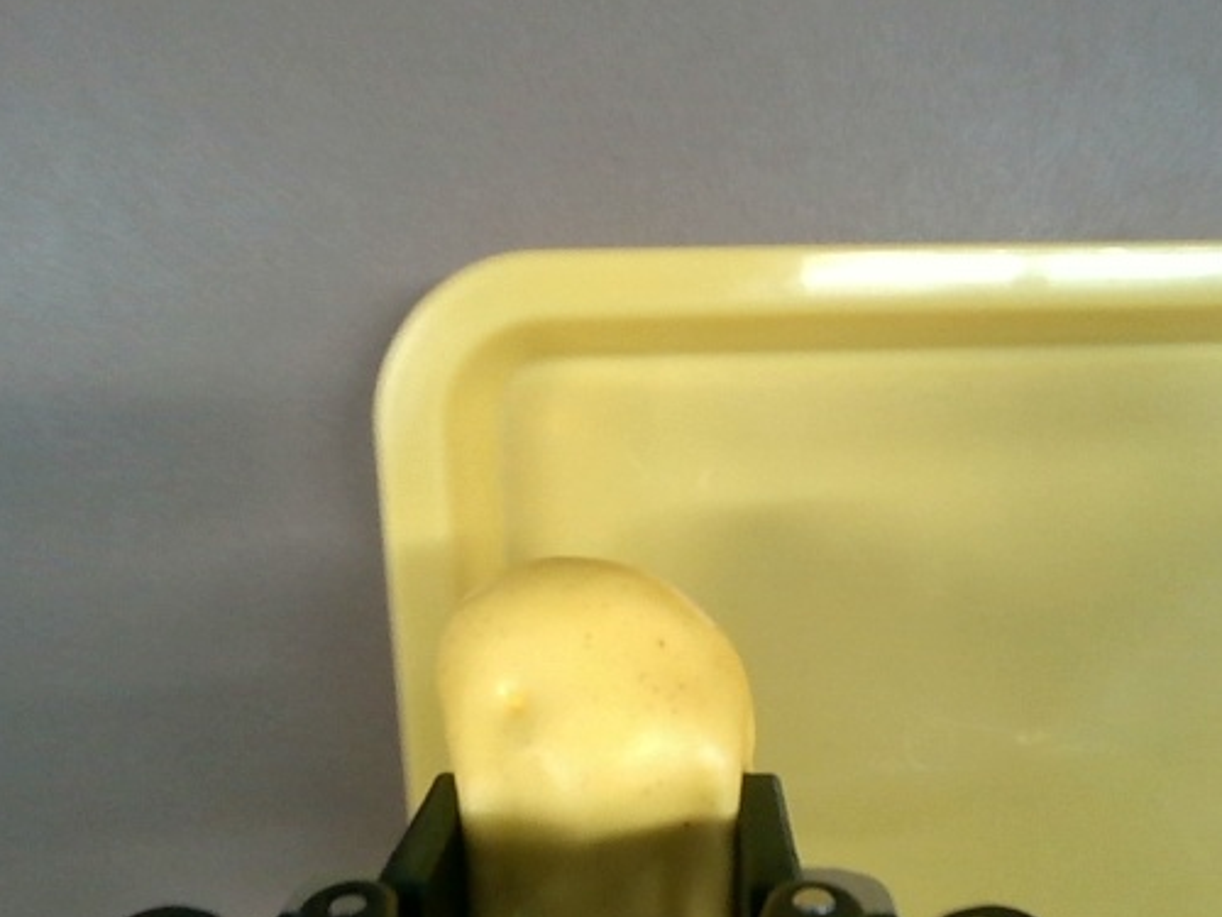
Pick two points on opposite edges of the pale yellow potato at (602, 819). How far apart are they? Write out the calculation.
Real size ≈ 4.1 cm
Edge pixels: (464, 828), (737, 812)
Size in pixels = sqrt((737 - 464)^2 + (828 - 812)^2) = 273 px
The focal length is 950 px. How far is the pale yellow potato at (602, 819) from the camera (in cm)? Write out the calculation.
Depth = focal length * real size / size in pixels = 950 * 4.1 / 273 = 14.3 cm
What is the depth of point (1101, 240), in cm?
23.3
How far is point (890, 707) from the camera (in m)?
0.251
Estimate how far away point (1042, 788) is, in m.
0.259
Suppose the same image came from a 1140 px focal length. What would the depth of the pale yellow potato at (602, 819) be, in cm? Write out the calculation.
Depth = focal length * real size / size in pixels = 1140 * 4.1 / 273 = 17.1 cm
